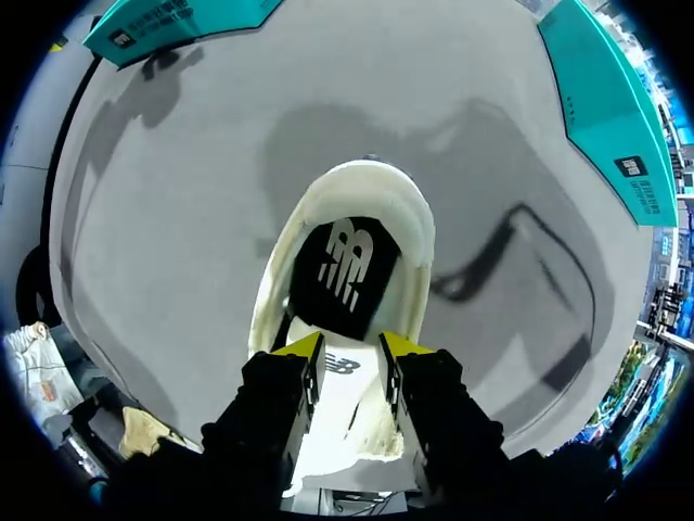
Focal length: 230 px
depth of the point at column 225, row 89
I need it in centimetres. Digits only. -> 16.8
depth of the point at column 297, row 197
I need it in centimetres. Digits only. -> 17.9
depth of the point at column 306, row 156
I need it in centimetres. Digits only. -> 17.7
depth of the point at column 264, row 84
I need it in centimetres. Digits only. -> 16.9
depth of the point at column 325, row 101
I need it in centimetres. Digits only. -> 17.2
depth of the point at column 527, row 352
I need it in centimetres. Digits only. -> 19.5
